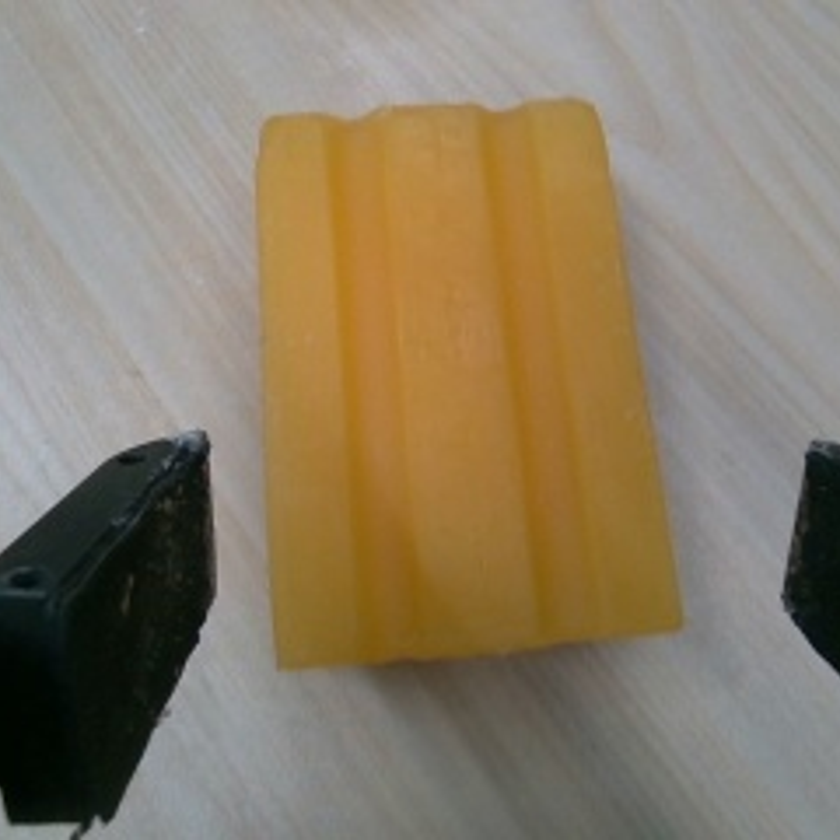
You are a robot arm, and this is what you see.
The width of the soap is 7.1 cm.
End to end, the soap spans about 10.6 cm.
